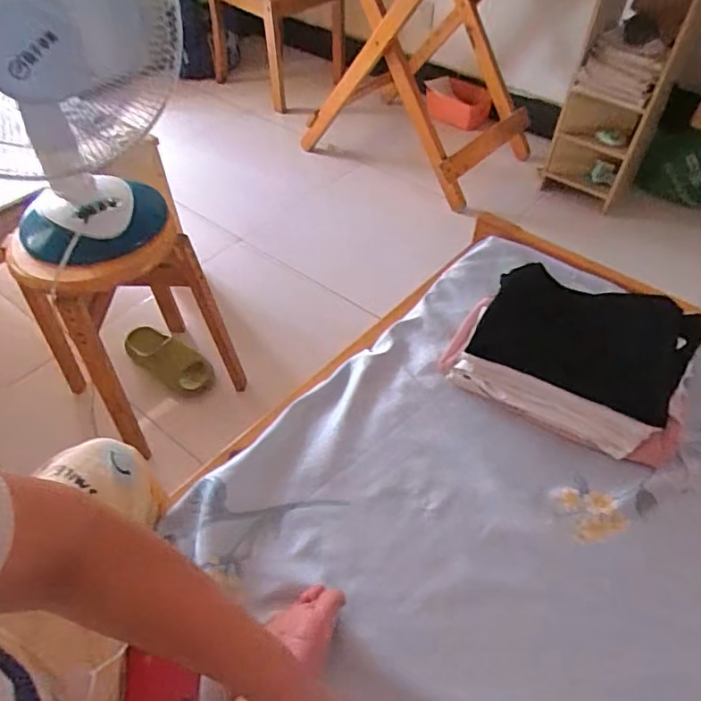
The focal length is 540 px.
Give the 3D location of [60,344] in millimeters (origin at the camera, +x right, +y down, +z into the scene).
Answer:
(-612, -9, 1164)

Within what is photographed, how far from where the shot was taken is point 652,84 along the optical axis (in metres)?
1.548

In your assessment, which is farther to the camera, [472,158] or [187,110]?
[187,110]

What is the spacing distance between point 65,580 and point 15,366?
4.456ft

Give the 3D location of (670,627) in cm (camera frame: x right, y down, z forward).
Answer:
(36.0, 31.2, 57.5)

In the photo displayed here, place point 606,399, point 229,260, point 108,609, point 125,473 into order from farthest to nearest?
point 229,260
point 606,399
point 125,473
point 108,609

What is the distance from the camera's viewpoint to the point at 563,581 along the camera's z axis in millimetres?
617

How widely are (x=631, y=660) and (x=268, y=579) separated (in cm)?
41.6

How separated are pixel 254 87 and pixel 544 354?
214.9cm

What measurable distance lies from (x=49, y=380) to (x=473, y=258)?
1199 mm

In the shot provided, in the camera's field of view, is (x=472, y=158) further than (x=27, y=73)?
Yes

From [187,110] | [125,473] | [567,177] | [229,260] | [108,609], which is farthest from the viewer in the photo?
[187,110]

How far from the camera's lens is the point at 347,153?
204.1 cm

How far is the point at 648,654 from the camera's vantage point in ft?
1.828

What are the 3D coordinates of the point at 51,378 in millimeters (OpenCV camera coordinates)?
(-825, 81, 1517)

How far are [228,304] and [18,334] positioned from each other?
22.74 inches

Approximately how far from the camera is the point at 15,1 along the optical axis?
709 millimetres

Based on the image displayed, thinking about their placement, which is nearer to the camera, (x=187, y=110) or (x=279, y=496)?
(x=279, y=496)

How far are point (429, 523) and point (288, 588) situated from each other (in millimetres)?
193

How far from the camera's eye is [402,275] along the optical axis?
1931mm

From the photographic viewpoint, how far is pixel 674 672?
54.2cm

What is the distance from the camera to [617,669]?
1.803 feet

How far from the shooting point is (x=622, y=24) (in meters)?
1.734
